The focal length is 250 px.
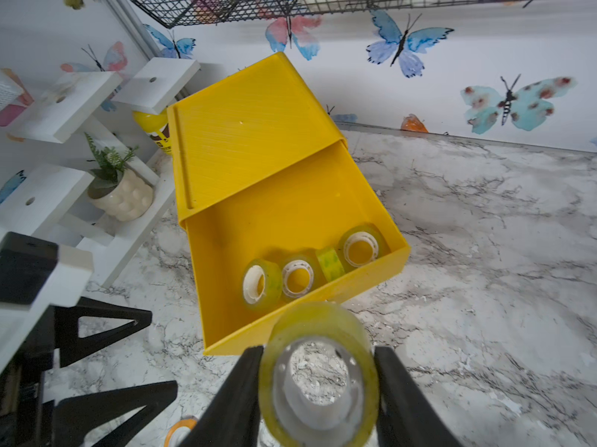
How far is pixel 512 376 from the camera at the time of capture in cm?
29.8

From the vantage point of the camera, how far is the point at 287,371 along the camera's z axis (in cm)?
9.0

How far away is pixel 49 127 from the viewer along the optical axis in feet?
1.333

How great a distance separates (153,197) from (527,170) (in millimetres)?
759

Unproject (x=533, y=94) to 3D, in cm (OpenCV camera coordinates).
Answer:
(39.1, -20.1, 39.4)

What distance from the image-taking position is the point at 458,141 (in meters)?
0.481

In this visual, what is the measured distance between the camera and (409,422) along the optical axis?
0.061m

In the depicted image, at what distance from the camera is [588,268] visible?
326 mm

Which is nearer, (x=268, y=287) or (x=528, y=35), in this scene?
(x=268, y=287)

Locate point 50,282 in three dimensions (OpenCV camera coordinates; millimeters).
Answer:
(-148, 33, 159)

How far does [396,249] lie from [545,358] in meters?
0.270

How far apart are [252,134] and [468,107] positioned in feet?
1.382

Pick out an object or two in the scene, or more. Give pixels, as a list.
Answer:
- yellow drawer (362, 284)

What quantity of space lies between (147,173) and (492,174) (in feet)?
2.322

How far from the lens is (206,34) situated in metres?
0.588

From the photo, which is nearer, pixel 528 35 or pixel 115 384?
pixel 528 35

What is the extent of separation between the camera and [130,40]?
63.1 cm

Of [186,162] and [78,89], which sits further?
[78,89]
